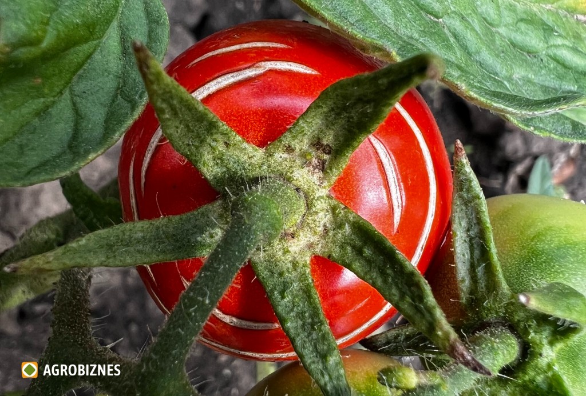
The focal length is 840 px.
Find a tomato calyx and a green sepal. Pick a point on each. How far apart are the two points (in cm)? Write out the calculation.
Tomato calyx: pixel (322, 211), depth ≈ 13.4 cm
Green sepal: pixel (138, 242), depth ≈ 12.2 cm
Difference across the image ≈ 2.8 cm
Depth difference = 13.4 - 12.2 = 1.2 cm
Total distance = √(difference across the image² + depth difference²) = √(2.8² + 1.2²) = 3.0 cm
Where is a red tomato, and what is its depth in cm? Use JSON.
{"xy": [262, 114], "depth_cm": 13.7}
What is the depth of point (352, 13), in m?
0.14
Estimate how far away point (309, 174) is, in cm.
13.2
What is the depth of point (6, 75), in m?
0.14
